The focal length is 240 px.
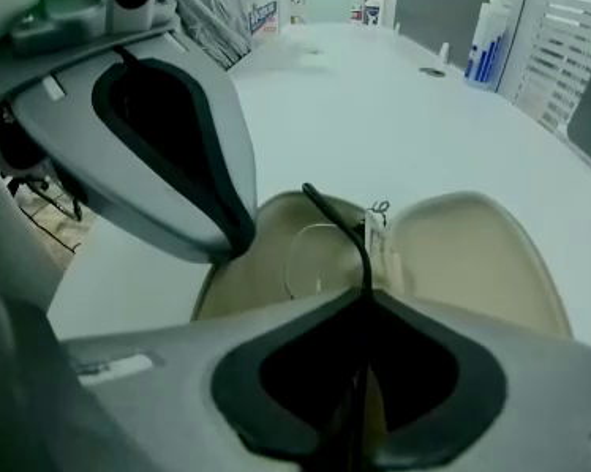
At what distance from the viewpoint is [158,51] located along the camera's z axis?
9.8cm

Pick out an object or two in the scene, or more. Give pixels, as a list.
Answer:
- open glasses case (470, 254)

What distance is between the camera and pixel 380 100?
12.78 inches

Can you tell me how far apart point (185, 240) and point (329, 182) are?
155mm

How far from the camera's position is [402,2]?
66.4cm

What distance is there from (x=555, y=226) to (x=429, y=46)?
0.781 meters

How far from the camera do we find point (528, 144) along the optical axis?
8.40 inches

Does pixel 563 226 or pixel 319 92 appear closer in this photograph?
pixel 563 226

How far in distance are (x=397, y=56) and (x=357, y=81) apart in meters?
0.299

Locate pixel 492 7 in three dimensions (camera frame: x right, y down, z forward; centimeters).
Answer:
(35.4, -43.1, 21.3)

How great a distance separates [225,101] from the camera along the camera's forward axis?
0.114 metres

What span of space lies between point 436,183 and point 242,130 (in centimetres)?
18.2

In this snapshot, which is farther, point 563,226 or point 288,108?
point 288,108

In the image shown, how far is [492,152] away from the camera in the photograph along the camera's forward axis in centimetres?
21.3

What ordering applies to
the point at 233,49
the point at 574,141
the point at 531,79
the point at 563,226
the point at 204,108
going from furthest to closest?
the point at 233,49 → the point at 531,79 → the point at 574,141 → the point at 563,226 → the point at 204,108

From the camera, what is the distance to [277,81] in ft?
1.337

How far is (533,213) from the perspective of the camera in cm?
15.3

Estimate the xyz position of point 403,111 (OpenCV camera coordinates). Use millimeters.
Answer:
(154, -182, 294)
